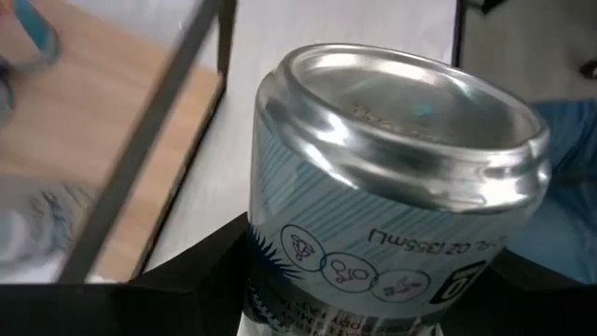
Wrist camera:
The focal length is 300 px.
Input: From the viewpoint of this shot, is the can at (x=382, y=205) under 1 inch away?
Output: no
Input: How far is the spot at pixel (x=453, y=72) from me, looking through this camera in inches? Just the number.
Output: 3.4
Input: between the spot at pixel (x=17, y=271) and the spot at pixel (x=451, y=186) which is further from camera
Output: spot at pixel (x=17, y=271)
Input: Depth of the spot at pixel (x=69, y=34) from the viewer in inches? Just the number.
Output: 9.8
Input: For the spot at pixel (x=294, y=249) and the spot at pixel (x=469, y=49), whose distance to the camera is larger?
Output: spot at pixel (x=469, y=49)
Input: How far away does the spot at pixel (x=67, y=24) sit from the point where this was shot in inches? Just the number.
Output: 9.8
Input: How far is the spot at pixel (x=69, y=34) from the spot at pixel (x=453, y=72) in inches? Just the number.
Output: 11.8
